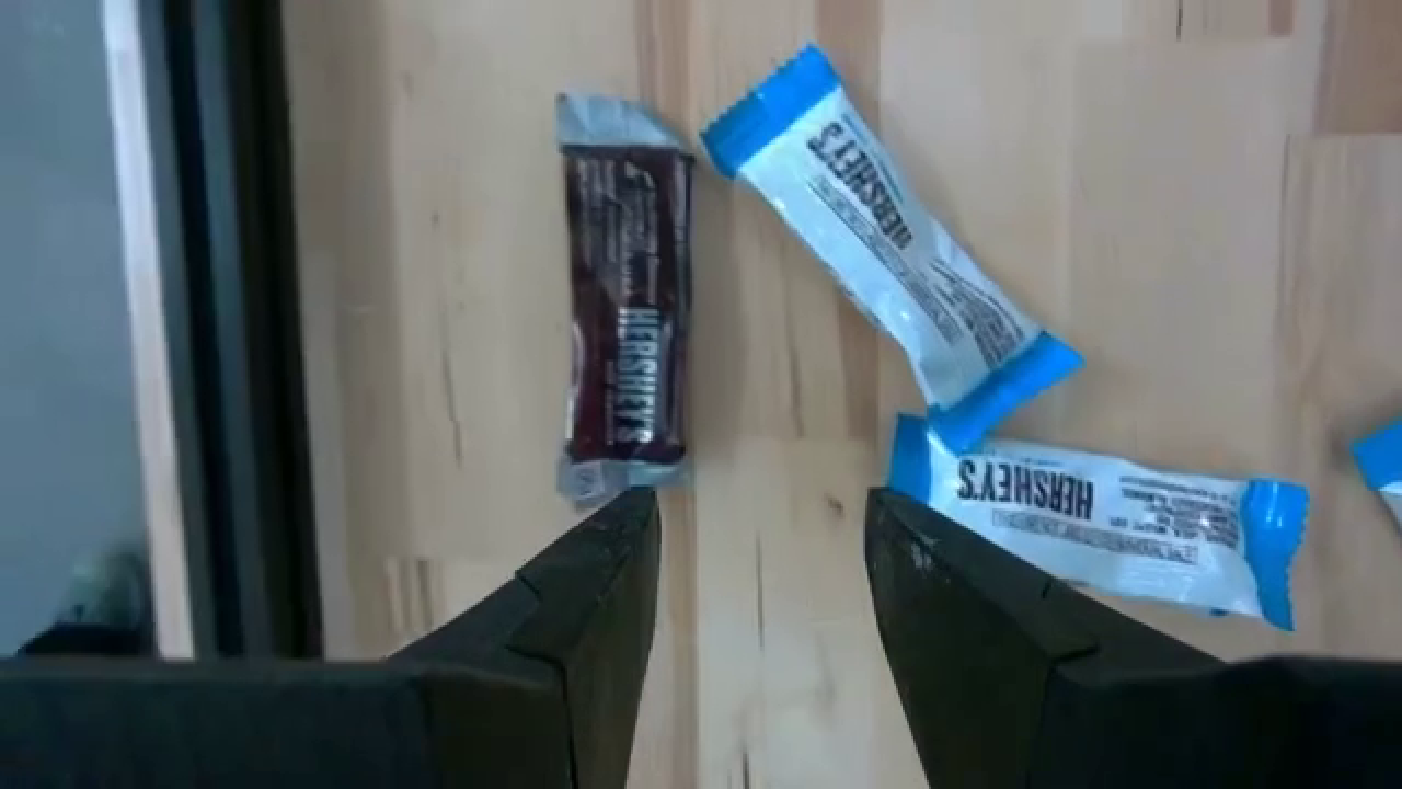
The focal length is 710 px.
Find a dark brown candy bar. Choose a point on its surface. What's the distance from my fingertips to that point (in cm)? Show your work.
Where the fingertips would meet: pixel (771, 524), depth ~ 11.0 cm
Dark brown candy bar: pixel (625, 307), depth ~ 15.6 cm
Forward = object depth - fingertip depth = 15.6 - 11.0 = 4.6 cm
Right of the fingertips ~ -2.8 cm
Down from the fingertips ~ -3.9 cm
Total distance = sqrt(forward**2 + right**2 + down**2) = sqrt(4.6**2 + (-2.8)**2 + (-3.9)**2) = 6.6 cm
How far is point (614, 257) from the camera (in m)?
0.154
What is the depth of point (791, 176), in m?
0.147
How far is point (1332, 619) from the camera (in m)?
0.166
